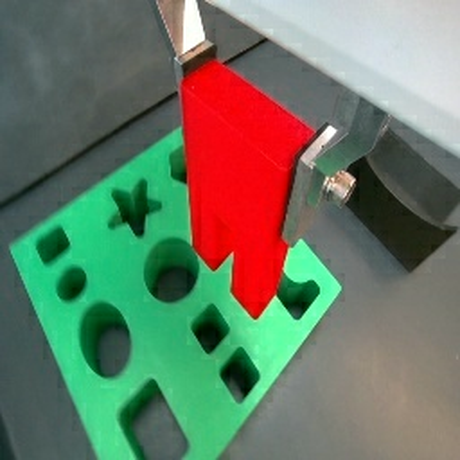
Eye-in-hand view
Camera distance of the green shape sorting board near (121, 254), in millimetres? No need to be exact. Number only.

277

